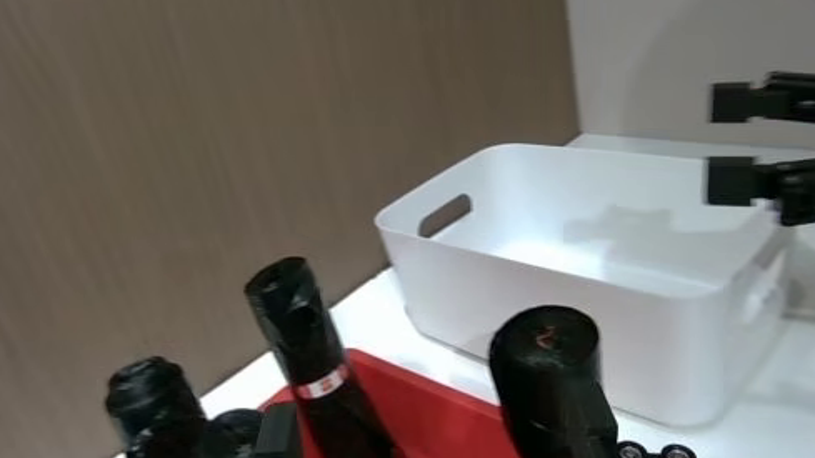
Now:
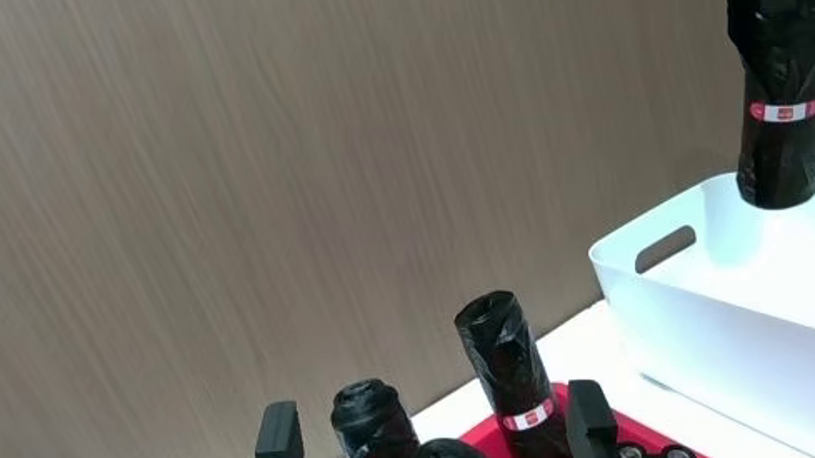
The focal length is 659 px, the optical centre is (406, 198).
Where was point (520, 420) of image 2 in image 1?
[315, 388]
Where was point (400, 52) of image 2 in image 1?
[179, 4]
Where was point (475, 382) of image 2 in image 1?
[268, 354]
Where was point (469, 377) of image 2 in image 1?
[261, 350]
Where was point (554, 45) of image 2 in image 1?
[341, 12]
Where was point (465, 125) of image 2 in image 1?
[251, 89]
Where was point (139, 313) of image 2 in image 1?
out of view
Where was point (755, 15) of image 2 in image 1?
moved
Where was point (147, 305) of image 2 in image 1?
out of view
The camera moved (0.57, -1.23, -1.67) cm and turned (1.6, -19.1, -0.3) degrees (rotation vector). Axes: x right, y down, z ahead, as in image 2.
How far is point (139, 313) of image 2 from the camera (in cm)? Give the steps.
Match in image 1: out of view, so can't triangulate
Estimated depth ≈ 49.2 cm
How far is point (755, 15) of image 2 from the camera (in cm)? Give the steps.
Match in image 1: it moved, so can't triangulate
Estimated depth ≈ 34.0 cm
